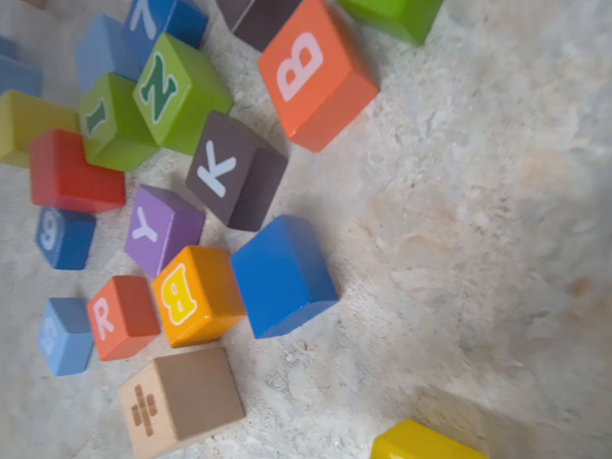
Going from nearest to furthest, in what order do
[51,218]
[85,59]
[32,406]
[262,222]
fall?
[262,222]
[85,59]
[51,218]
[32,406]

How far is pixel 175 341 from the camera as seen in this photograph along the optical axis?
0.542ft

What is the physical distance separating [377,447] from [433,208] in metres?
0.07

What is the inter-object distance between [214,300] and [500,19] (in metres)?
0.13

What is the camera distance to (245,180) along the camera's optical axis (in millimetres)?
149

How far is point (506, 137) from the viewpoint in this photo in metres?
0.10

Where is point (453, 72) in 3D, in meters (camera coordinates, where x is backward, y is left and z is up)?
(-0.115, -0.043, 0.042)

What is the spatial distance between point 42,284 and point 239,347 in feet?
0.65

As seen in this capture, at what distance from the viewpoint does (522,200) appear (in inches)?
3.84

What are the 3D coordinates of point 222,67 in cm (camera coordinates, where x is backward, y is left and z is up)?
(-18.7, 3.2, 6.1)

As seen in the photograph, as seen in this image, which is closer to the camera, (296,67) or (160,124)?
(296,67)

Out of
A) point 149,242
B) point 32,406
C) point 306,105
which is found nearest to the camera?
point 306,105

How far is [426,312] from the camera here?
113mm

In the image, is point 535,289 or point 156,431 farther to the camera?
point 156,431

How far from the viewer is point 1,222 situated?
1.179ft

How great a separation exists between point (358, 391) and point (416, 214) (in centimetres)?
5.9

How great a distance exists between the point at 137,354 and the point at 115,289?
0.124 feet

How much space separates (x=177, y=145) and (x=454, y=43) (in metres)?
0.12

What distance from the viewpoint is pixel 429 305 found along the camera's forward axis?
113 mm

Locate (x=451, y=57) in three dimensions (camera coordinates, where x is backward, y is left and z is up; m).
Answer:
(-0.116, -0.043, 0.046)

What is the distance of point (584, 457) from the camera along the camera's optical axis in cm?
7.9

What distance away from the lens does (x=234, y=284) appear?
16.5cm

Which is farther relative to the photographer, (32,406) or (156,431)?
(32,406)
